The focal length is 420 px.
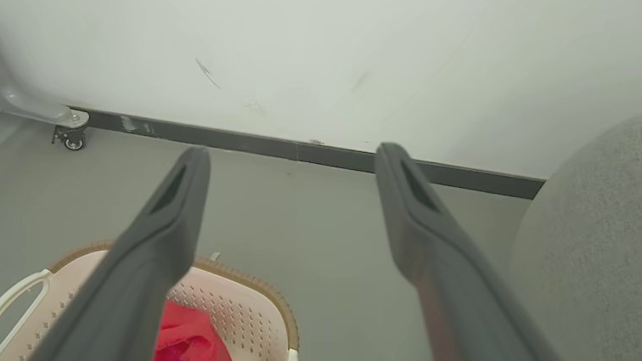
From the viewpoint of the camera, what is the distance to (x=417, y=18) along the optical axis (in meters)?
0.540

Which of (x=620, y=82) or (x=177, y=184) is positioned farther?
(x=620, y=82)

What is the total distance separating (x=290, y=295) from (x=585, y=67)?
0.478 meters

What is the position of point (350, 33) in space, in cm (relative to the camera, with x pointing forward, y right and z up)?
(57.2, 4.1, 20.3)

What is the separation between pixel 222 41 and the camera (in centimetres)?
62.1

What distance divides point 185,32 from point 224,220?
0.306 meters

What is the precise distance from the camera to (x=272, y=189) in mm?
724

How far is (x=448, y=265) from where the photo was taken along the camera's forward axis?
7.5 cm

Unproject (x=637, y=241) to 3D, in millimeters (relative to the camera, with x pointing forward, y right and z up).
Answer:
(294, 203, -39)

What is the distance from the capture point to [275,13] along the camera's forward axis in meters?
0.570

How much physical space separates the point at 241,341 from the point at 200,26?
1.464ft

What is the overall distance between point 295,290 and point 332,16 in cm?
38.0

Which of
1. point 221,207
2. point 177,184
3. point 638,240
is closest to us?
point 177,184

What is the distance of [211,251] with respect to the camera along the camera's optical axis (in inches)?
24.72

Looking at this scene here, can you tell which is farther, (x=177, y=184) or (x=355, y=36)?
(x=355, y=36)

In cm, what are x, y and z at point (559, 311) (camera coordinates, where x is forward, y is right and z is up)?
(35.4, 18.3, -10.0)

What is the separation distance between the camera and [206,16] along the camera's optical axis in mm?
595

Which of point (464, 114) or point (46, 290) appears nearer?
point (46, 290)

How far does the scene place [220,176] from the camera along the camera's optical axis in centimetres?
73.8

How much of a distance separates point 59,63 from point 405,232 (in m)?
0.844

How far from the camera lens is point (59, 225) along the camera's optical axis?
0.649 meters

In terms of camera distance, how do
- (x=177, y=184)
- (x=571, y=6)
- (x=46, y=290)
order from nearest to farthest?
(x=177, y=184) → (x=46, y=290) → (x=571, y=6)

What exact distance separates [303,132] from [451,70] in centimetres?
25.7
